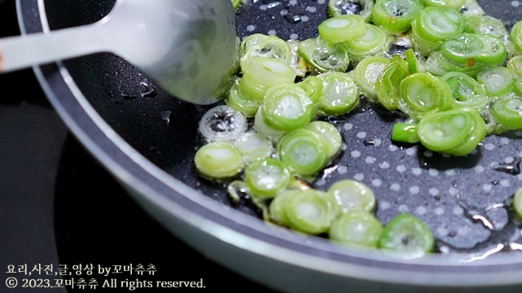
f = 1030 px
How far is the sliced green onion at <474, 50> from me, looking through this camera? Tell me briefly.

The camera is 30.4 cm from the sliced green onion at <474, 50>.

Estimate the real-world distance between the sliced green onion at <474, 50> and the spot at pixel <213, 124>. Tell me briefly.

It's about 7.9 cm.

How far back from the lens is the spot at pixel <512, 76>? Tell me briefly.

Estimated at 30.4 cm.

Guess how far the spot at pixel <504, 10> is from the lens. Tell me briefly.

I'd estimate 33.0 cm.

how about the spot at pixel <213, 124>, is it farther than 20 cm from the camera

Yes.

